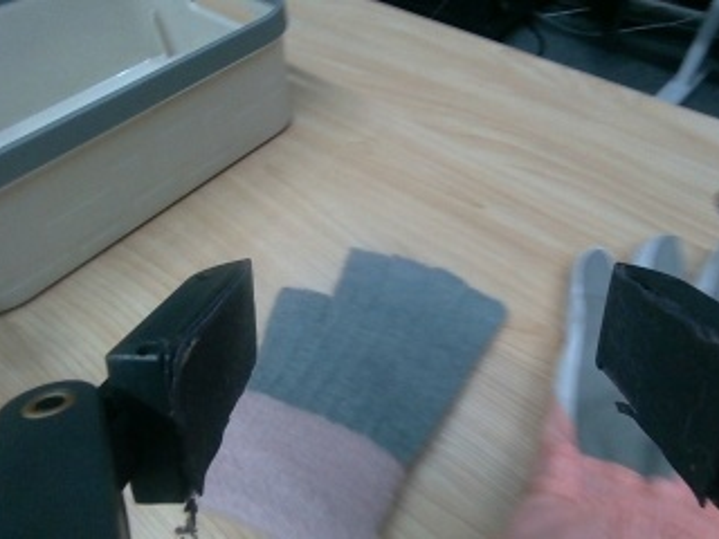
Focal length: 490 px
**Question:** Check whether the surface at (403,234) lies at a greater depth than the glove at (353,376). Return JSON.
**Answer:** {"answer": true}

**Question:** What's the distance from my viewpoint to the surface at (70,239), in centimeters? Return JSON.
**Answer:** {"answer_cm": 28}

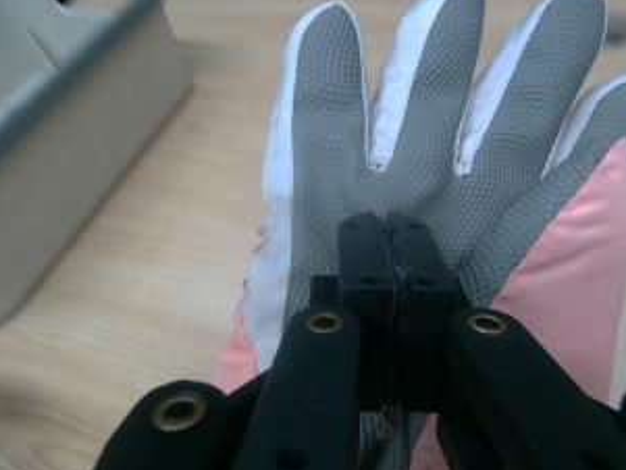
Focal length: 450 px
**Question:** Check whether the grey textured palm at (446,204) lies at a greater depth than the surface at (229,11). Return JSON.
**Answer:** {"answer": false}

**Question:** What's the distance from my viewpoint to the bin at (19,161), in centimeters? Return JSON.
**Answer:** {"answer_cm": 25}

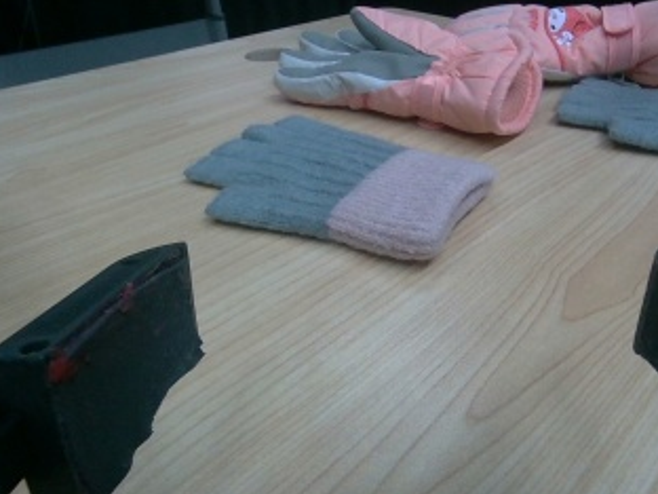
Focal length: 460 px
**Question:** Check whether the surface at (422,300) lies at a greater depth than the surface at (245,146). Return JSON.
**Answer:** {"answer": false}

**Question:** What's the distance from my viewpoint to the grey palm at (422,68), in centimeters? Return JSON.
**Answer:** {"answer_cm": 30}

